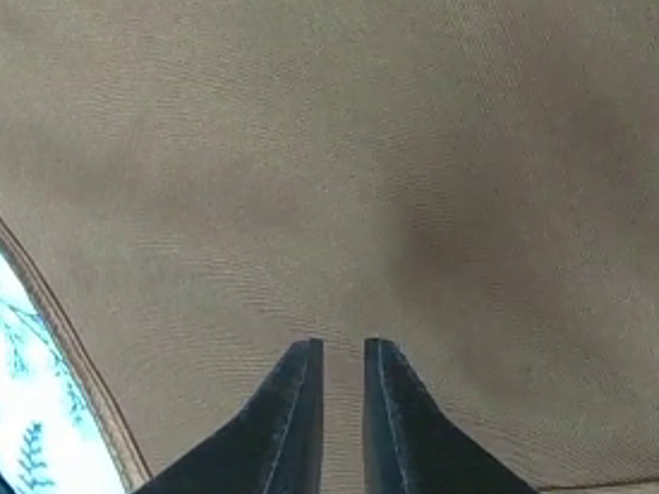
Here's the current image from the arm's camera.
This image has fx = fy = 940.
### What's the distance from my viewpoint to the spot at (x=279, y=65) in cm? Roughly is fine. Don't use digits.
Seventeen centimetres.

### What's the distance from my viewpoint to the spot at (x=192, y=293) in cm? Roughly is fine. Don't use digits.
Twenty centimetres.

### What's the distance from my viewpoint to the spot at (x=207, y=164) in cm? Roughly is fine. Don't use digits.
Eighteen centimetres.

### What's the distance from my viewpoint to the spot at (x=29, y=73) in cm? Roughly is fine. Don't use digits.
Twenty centimetres.

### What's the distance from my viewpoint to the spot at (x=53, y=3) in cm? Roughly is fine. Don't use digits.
Nineteen centimetres.

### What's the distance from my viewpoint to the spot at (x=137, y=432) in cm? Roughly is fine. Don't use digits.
Twenty-three centimetres.

